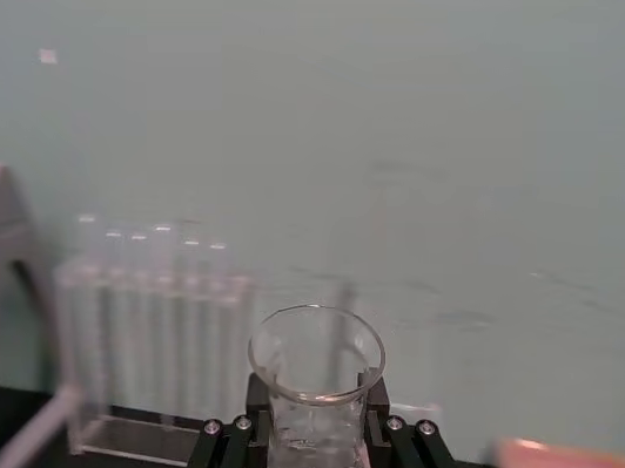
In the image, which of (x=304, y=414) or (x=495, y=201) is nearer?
(x=304, y=414)

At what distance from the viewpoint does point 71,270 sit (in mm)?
389

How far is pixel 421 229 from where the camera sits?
0.405 m

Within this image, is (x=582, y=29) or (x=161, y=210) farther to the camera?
(x=161, y=210)

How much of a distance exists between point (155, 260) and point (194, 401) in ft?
0.603

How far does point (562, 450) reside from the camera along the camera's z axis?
1.356ft

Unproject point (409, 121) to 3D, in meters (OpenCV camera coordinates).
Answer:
(0.079, -0.092, 0.381)

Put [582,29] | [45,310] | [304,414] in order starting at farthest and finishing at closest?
1. [45,310]
2. [582,29]
3. [304,414]

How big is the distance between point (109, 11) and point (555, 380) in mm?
514

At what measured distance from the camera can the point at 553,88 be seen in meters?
0.361

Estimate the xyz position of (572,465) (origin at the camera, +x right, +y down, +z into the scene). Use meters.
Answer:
(0.223, 0.199, 0.399)

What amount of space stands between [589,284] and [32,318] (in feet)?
1.795

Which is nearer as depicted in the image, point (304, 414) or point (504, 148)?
point (304, 414)

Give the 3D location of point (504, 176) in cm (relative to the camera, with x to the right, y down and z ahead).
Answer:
(15.7, -4.7, 38.4)

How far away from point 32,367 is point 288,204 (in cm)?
35.5

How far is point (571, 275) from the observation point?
0.400m

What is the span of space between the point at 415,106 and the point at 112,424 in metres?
0.425

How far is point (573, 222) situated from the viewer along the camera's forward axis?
38.7 centimetres

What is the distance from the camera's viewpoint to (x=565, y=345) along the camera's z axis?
41.8 centimetres

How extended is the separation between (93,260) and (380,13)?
1.027ft

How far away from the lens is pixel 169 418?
1.588 ft

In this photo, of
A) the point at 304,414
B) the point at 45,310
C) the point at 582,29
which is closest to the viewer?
the point at 304,414

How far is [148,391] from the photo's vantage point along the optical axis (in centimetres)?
48.6
